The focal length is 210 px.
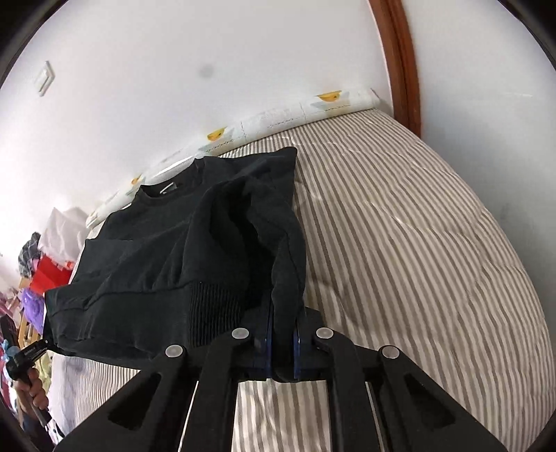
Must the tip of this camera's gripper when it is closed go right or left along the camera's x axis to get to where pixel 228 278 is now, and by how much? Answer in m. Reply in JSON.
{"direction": "left", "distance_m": 0.038}

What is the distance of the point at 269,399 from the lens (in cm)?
12.5

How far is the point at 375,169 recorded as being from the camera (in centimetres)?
23.9

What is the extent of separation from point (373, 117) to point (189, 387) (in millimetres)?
433

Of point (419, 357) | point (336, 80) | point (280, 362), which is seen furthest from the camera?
point (336, 80)

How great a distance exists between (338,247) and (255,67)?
14.09 inches

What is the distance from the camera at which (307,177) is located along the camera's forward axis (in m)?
0.264

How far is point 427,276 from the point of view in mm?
145

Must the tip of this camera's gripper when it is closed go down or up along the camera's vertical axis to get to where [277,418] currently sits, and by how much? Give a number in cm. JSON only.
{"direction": "down", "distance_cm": 9.6}

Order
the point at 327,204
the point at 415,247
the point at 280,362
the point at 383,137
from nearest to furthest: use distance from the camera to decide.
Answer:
the point at 280,362
the point at 415,247
the point at 327,204
the point at 383,137

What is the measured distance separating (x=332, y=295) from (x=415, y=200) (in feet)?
0.449

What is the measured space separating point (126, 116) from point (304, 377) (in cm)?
53.8

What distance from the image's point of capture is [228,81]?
31.6cm

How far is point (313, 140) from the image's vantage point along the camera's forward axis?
31.7cm

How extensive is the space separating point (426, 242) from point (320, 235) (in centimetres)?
10.5

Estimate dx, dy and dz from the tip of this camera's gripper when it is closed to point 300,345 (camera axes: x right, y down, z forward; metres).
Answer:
(0.006, 0.005, -0.054)

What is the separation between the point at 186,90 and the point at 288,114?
0.691 feet

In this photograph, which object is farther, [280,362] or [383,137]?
[383,137]

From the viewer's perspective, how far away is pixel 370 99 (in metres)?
0.326

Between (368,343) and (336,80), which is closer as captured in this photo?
(368,343)

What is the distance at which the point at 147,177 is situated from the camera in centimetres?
42.4

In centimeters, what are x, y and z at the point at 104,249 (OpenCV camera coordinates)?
(-34.6, 2.4, 31.0)

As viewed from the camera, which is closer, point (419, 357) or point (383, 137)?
point (419, 357)

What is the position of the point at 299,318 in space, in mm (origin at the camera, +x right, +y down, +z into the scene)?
(8, 37, 91)

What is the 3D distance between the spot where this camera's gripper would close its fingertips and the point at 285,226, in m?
0.049

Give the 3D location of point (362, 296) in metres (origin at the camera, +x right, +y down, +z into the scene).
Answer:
(0.064, 0.047, 0.157)

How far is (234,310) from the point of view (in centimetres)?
13.3
